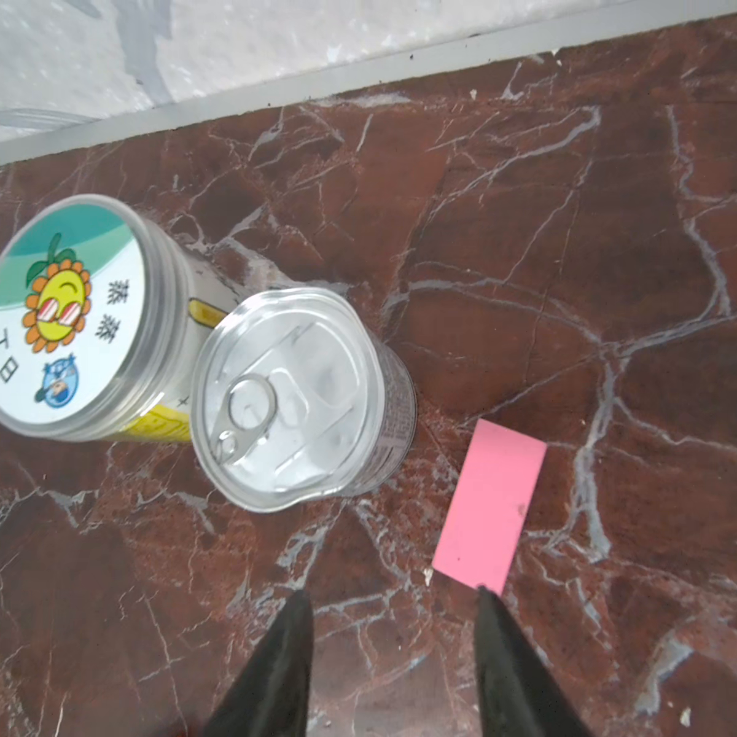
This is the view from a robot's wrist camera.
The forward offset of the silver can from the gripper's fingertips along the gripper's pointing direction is six centimetres.
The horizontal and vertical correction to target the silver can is four centimetres left and two centimetres up.
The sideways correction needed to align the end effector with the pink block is four centimetres right.
